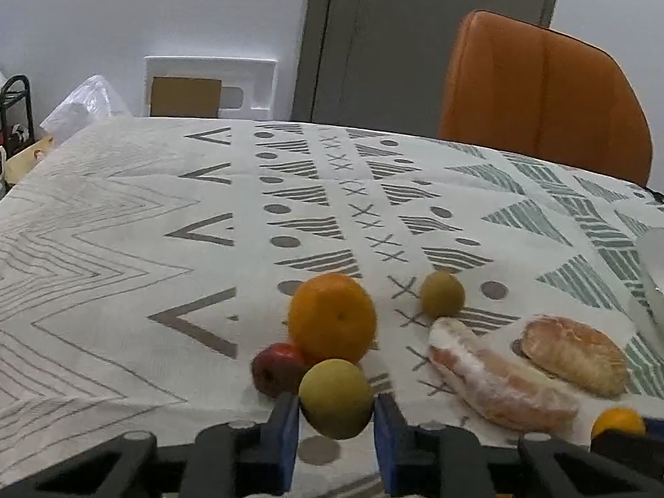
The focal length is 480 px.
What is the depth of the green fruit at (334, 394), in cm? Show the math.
True span ≈ 2.4 cm
Opposite edges: (318, 363), (355, 436)
Span in pixels = √((355 − 318)² + (436 − 363)²) = 82 px
Depth = focal length × true span ÷ span in pixels = 480 × 2.4 ÷ 82 = 14.0 cm
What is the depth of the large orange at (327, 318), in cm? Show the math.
True span ≈ 4.0 cm
Opposite edges: (287, 318), (376, 318)
Span in pixels = 376 − 287 = 89 px
Depth = focal length × true span ÷ span in pixels = 480 × 4.0 ÷ 89 = 21.6 cm
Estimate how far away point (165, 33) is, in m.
1.380
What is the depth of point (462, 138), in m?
0.660
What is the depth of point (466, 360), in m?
0.219
